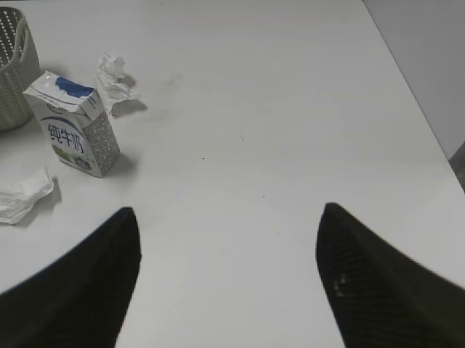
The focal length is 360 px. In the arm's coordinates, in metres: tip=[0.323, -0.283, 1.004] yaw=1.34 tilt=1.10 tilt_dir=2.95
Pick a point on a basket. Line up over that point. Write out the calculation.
Basket: at (19, 69)
Where the gripper would land: below the image
Offset right in the image ≈ -0.265 m
Offset up in the image ≈ 0.314 m
Image right, in the arm's axes = (cos(yaw), sin(yaw)) = (cos(1.34), sin(1.34)) = (0.229, 0.973)
Image up, in the arm's axes = (-sin(yaw), cos(yaw)) = (-0.973, 0.229)
Move = offset right · image right + offset up · image up = -0.265 · (0.229, 0.973) + 0.314 · (-0.973, 0.229) = (-0.366, -0.186) m
Goal = tip + move = (0.323, -0.283) + (-0.366, -0.186) = (-0.043, -0.469) m
Distance to move = √((-0.366)² + (-0.186)²) = 0.411 m
Already lined up (within 0.02 m)? 0.411 ≥ 0.02, so no
